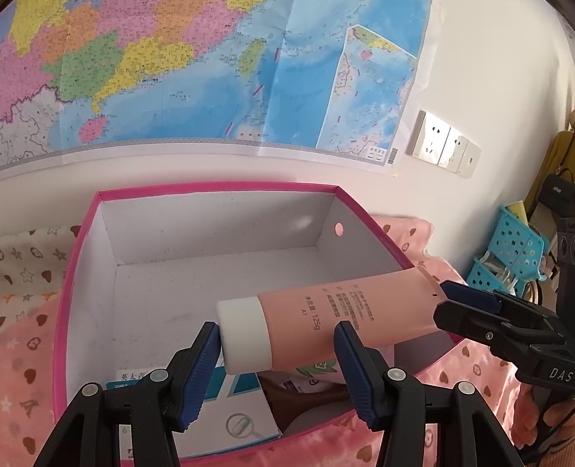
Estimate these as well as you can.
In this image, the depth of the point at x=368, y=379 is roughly 7.0 cm.
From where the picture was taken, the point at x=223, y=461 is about 13.0 cm away.
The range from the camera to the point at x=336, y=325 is 11.2 cm.
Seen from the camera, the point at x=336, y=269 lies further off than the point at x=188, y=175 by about 6.0 cm.
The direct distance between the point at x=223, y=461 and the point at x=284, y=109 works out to 35.6 cm.
